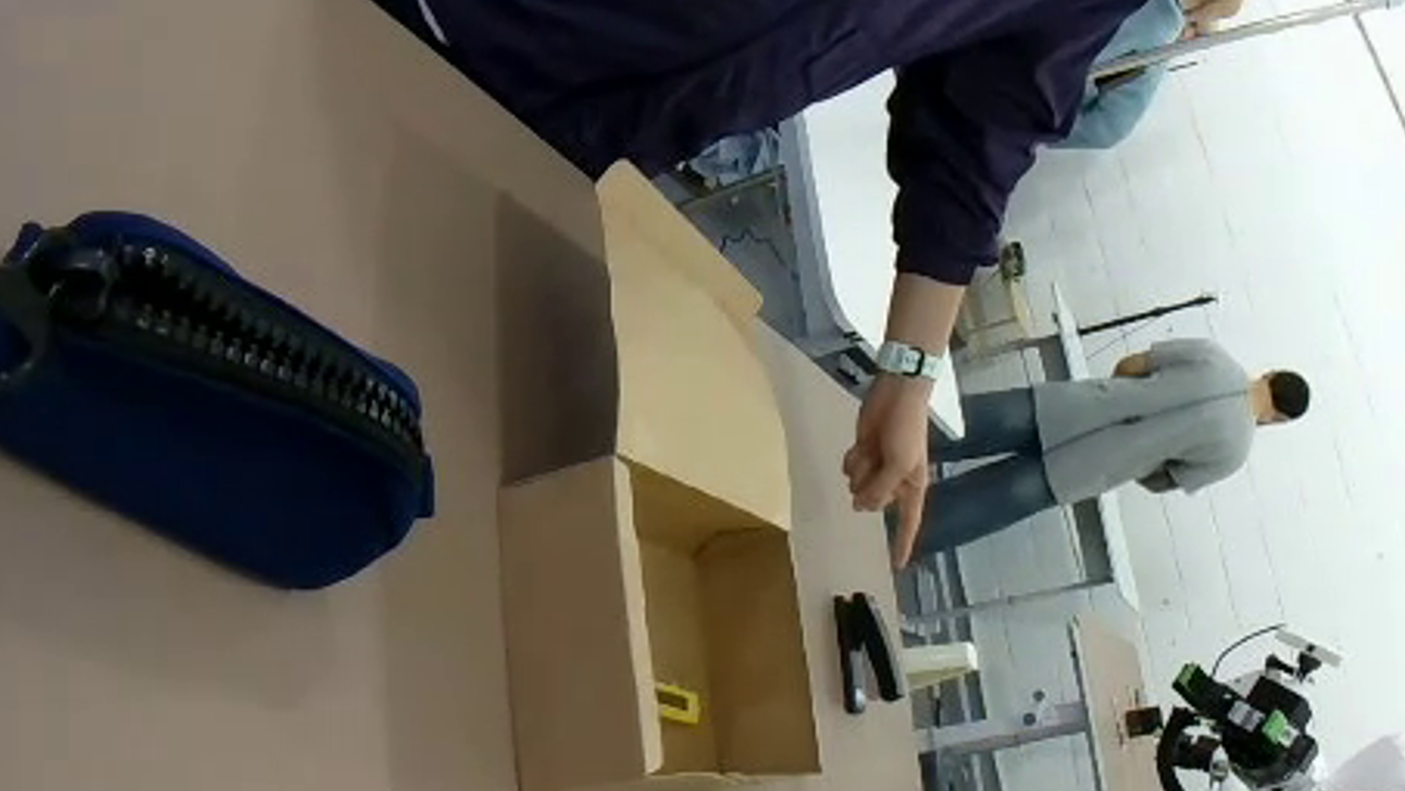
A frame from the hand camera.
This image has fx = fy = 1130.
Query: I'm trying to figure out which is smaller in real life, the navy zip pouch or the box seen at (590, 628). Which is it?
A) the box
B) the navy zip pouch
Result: B) the navy zip pouch
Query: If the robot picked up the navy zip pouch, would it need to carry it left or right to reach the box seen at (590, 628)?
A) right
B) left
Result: A) right
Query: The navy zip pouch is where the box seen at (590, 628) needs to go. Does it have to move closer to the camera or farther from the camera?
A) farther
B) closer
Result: B) closer
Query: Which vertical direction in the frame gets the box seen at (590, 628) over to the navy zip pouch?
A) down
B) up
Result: B) up
